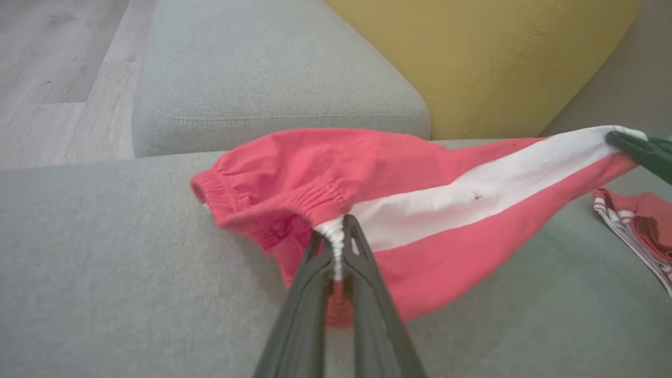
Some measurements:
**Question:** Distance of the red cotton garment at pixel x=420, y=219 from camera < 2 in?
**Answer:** nope

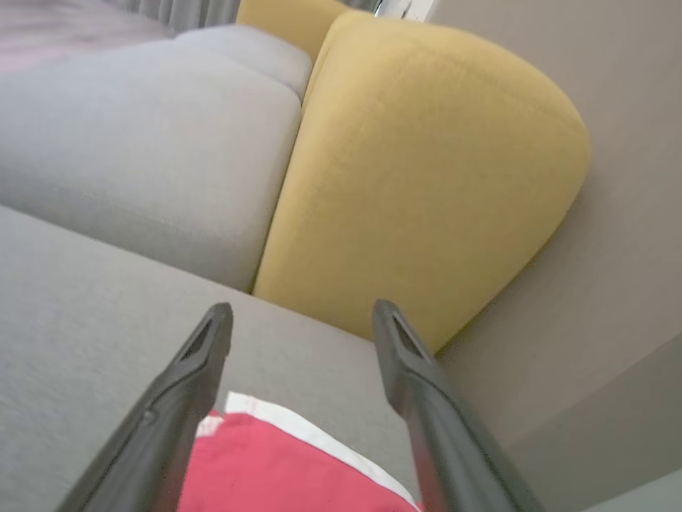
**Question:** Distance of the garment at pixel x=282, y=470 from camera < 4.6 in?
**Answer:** nope

